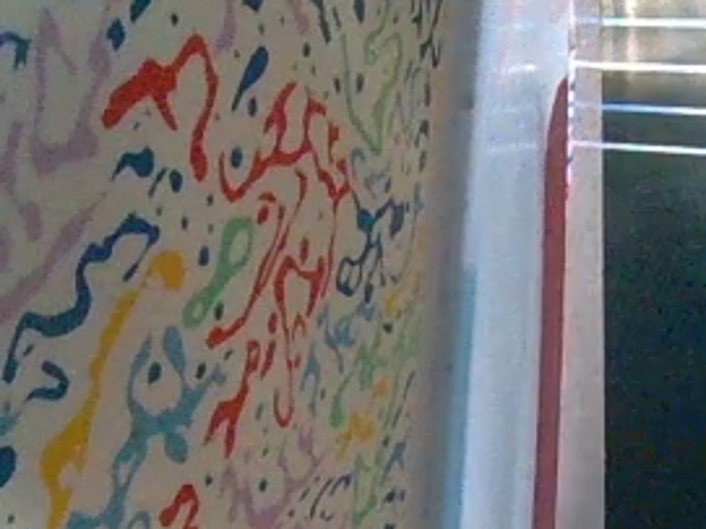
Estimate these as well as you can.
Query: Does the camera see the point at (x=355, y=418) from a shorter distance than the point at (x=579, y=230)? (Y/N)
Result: Y.
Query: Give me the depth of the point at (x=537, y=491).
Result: 25.7 cm.
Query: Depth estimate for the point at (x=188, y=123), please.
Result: 13.7 cm.
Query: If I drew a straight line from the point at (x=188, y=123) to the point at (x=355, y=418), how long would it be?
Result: 8.3 cm.
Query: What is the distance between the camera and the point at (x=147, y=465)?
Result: 13.6 cm.
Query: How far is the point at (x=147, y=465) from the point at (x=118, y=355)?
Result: 1.8 cm.
